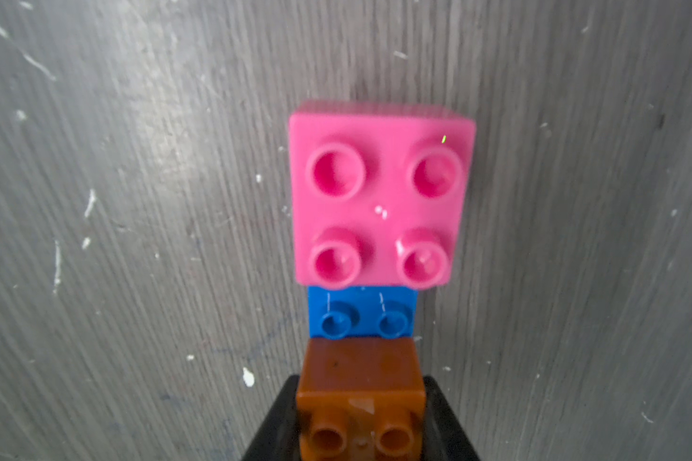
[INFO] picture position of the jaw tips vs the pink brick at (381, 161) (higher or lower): lower
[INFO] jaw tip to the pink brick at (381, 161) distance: 2.8 inches
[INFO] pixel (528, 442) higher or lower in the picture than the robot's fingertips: lower
